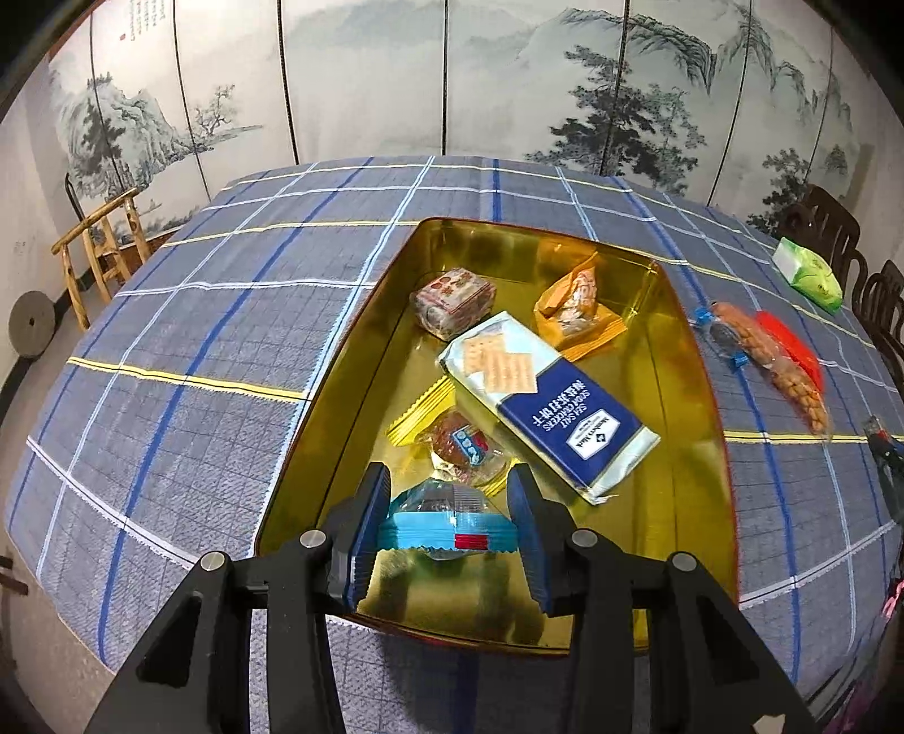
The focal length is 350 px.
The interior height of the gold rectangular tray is 5 cm.
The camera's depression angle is 49 degrees.
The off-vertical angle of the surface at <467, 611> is 90 degrees.
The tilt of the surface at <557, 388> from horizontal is 2 degrees.
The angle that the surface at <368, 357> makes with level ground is 88 degrees.
